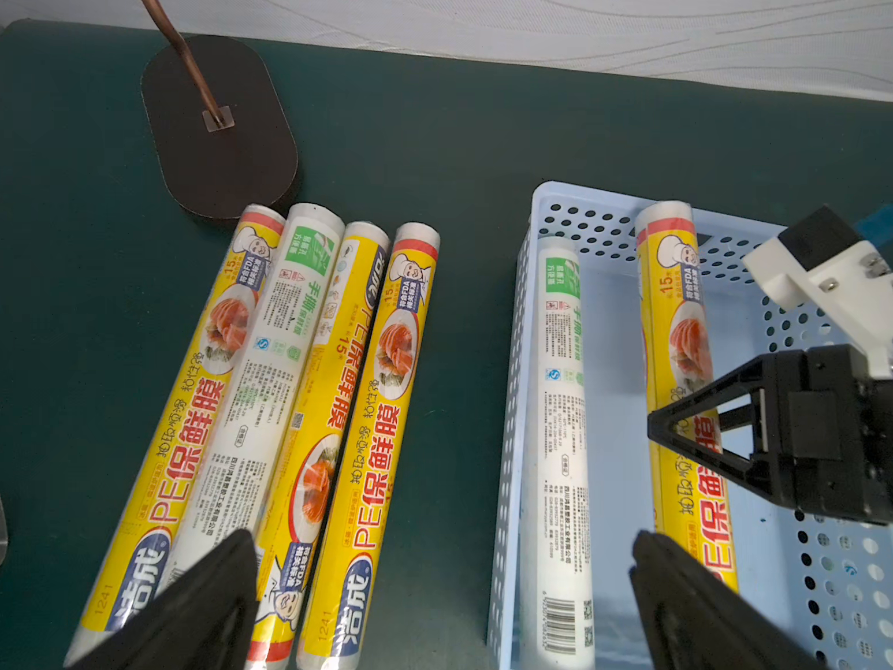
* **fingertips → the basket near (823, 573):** 0.346 m.
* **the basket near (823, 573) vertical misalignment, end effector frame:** Down: 0.182 m.
